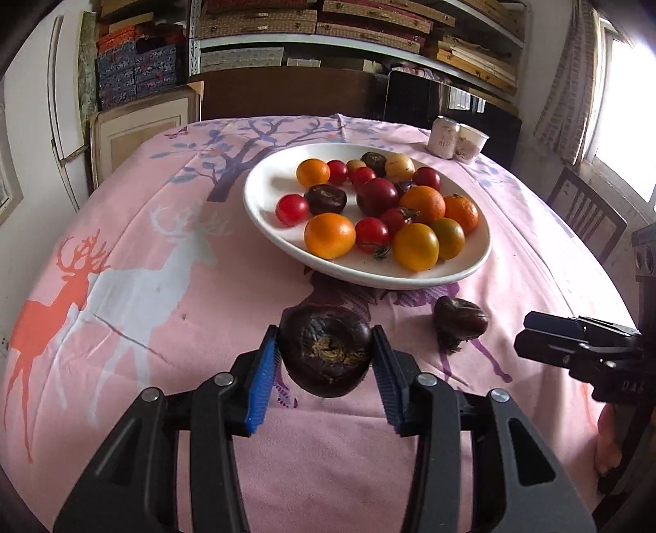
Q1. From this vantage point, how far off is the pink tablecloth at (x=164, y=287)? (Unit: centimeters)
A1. 16.8 cm

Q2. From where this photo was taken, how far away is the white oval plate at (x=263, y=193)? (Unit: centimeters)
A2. 23.5 cm

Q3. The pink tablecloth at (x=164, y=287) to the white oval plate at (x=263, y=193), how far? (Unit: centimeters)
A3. 12.9 cm

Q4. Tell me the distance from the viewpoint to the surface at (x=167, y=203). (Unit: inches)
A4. 9.6 in

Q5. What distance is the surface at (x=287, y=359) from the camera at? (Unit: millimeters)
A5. 107 mm

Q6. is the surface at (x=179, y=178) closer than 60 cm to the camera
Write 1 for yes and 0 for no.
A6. 1

